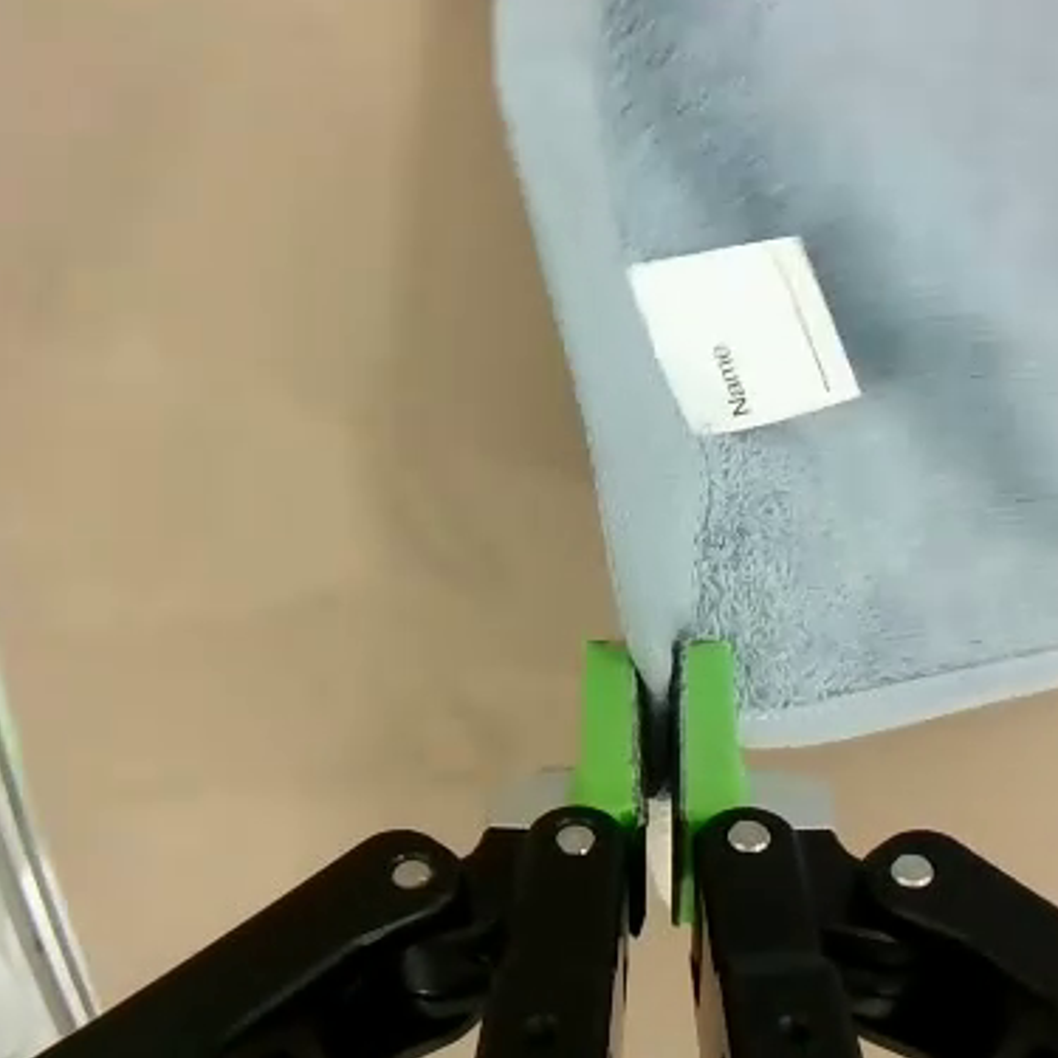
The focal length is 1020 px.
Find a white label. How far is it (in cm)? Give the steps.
Location: (746, 337)
Edge pixels: (714, 251), (774, 421)
Size in pixels = √((774 − 714)² + (421 − 251)²) = 180 px
True size ≈ 3.2 cm
Distance from the camera = focal length × true size ÷ size in pixels = 1020 × 3.2 ÷ 180 = 18.1 cm
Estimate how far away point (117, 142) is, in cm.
17.0
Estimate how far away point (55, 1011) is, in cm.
38.3
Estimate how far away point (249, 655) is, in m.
0.200
